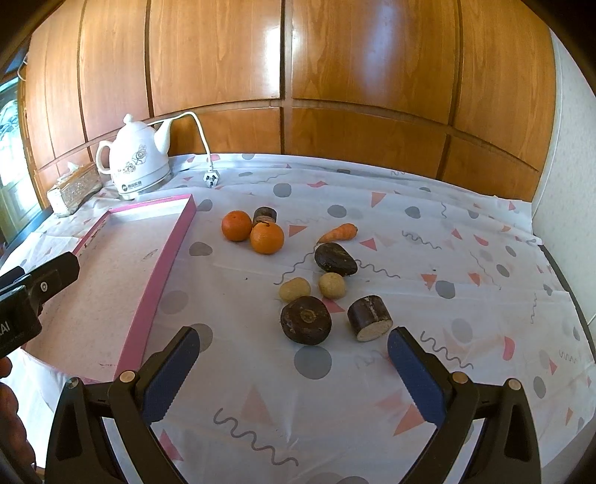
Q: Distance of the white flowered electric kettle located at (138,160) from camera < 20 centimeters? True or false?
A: false
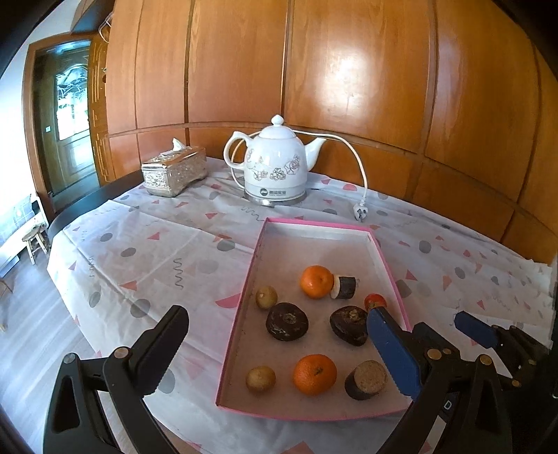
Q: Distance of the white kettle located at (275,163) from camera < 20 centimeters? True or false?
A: false
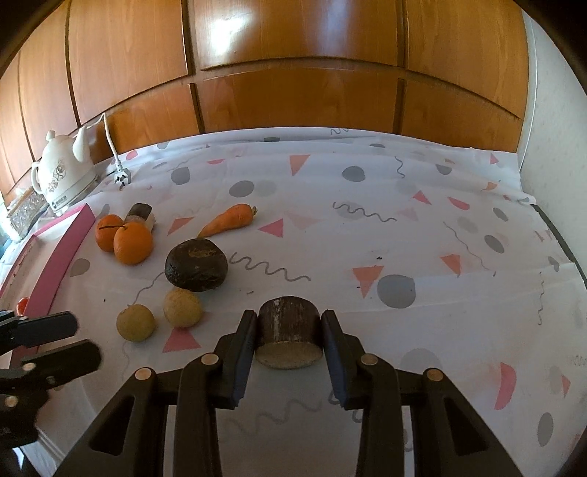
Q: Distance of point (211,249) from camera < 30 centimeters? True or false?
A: true
